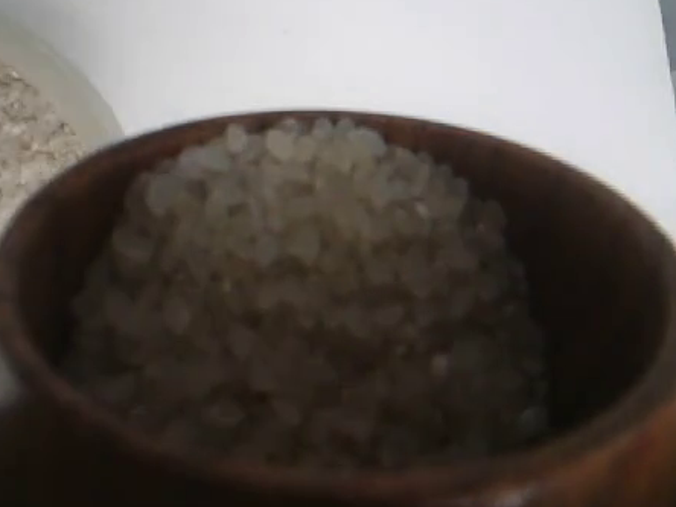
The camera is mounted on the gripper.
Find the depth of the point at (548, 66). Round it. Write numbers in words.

thirty-nine centimetres

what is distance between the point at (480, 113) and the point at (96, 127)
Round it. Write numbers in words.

twenty-one centimetres

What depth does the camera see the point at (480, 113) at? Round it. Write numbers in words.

thirty-seven centimetres

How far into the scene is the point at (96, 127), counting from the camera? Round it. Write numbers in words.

twenty-two centimetres

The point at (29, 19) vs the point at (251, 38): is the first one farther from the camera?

no

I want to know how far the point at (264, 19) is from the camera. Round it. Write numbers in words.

thirty-one centimetres

